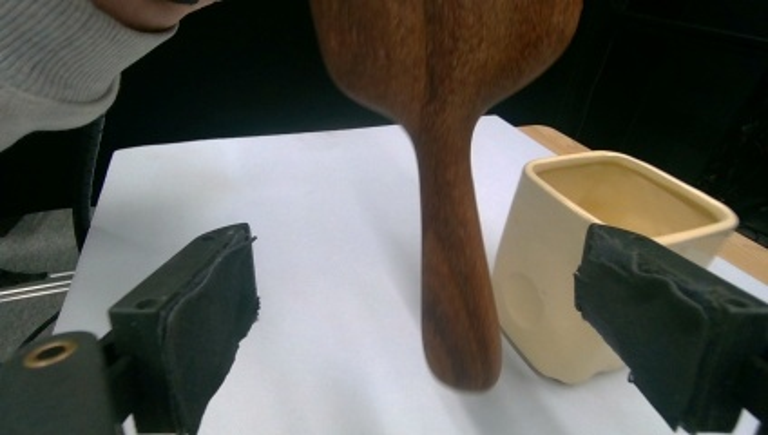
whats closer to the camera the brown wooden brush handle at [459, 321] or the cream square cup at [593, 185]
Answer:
the brown wooden brush handle
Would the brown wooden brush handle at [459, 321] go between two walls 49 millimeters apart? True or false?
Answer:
true
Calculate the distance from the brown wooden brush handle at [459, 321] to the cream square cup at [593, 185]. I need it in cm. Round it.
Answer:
16 centimeters
